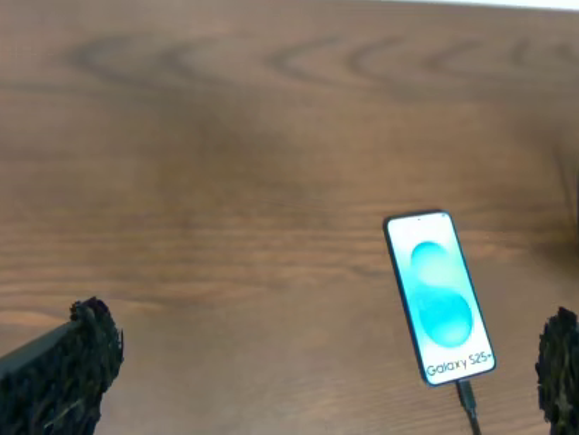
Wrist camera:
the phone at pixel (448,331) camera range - 0.430m
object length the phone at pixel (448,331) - 0.159m
